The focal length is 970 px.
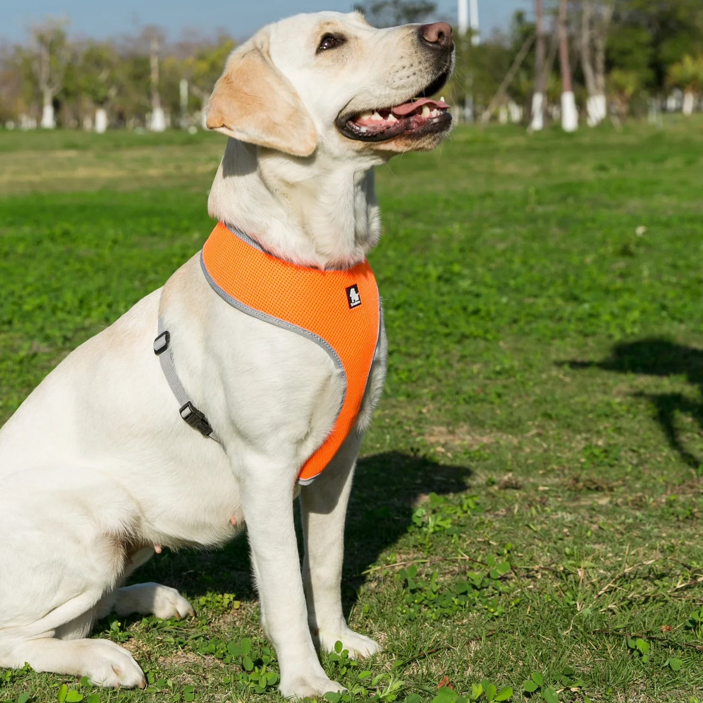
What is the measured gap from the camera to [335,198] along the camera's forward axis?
3.29 m

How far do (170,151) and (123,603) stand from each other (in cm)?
3548

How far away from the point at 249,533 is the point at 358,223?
3.71 ft

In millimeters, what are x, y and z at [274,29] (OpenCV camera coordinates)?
(-268, -1124, 3358)

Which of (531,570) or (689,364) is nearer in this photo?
(531,570)

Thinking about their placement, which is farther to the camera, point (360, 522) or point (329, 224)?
point (360, 522)

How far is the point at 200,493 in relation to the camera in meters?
3.52

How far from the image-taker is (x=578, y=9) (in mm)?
58013

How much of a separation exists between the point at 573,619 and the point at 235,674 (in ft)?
4.28

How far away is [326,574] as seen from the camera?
3.71m

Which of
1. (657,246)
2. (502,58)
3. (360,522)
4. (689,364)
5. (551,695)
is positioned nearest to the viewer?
(551,695)

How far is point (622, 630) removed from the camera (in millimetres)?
3730

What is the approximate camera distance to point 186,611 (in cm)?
399

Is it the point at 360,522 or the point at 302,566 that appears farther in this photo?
the point at 360,522

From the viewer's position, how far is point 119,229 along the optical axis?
15.2 m

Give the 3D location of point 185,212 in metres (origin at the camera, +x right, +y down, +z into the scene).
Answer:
(-3.03, -2.54, 17.59)

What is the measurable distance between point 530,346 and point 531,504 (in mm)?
3341

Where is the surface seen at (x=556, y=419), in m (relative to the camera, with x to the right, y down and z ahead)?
(1.36, 0.45, 6.50)

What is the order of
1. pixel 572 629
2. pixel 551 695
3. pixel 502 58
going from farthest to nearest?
pixel 502 58 > pixel 572 629 > pixel 551 695

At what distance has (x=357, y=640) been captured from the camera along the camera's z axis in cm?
367

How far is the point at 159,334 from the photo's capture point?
3474mm

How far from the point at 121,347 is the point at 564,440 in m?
3.40

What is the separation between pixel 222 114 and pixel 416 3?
7957 centimetres
